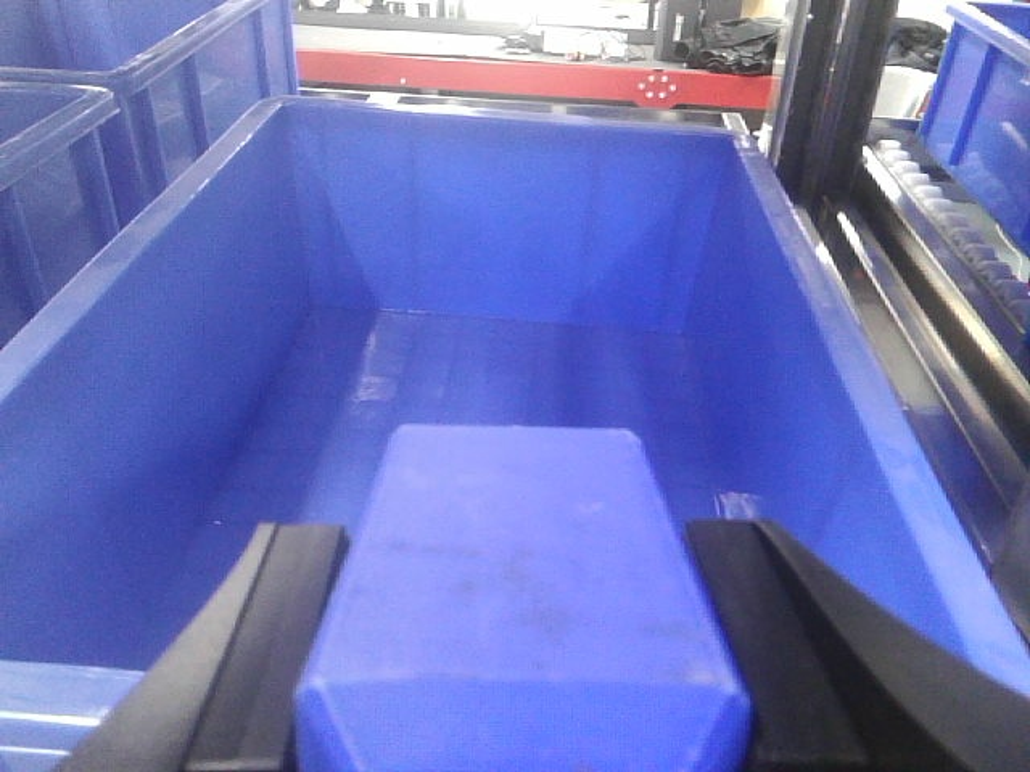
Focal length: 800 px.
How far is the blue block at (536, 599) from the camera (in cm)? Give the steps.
True size ≈ 3.8 cm
Edge pixels: (332, 599), (704, 599)
Size in pixels = 704 − 332 = 372 px
Distance = focal length × true size / size in pixels = 800 × 3.8 / 372 = 8.2 cm
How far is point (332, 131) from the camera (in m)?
0.59
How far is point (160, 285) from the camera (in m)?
0.41
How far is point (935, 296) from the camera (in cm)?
75.7
